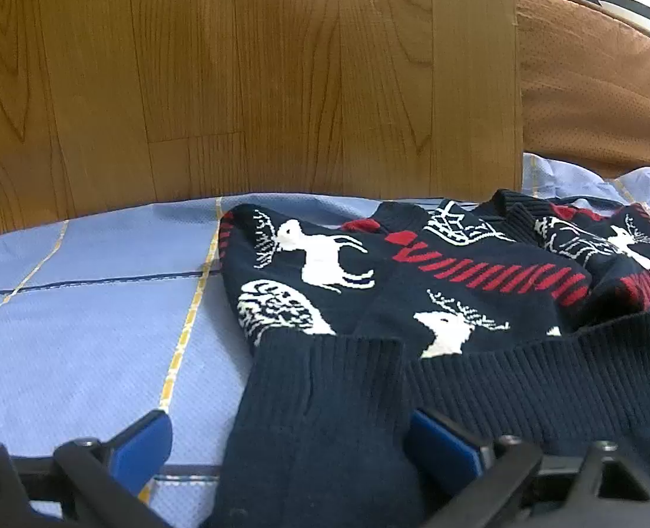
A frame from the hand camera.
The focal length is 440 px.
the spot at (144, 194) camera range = 36.9 cm.
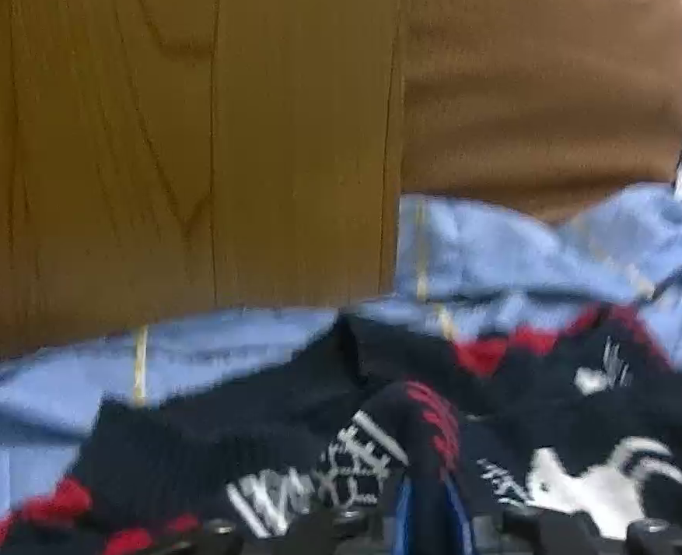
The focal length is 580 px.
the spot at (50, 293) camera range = 24.0 cm.
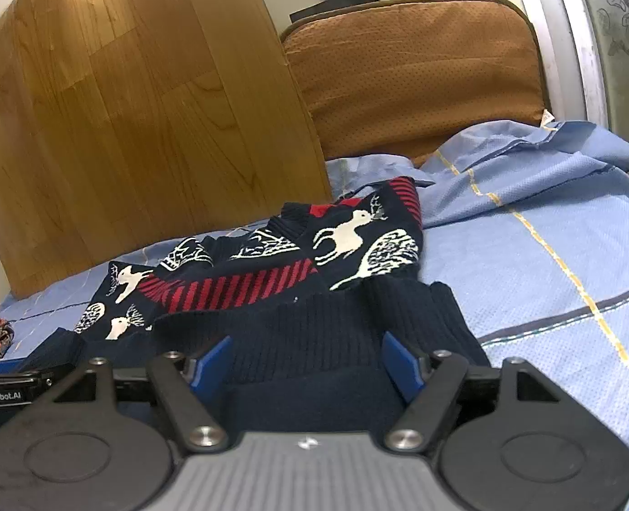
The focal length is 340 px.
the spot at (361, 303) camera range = 13.0 cm.
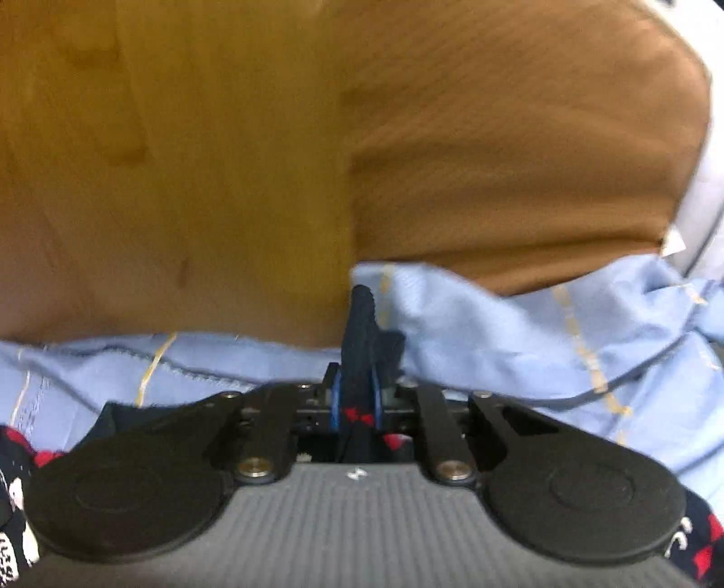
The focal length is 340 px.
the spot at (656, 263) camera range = 16.4 cm.
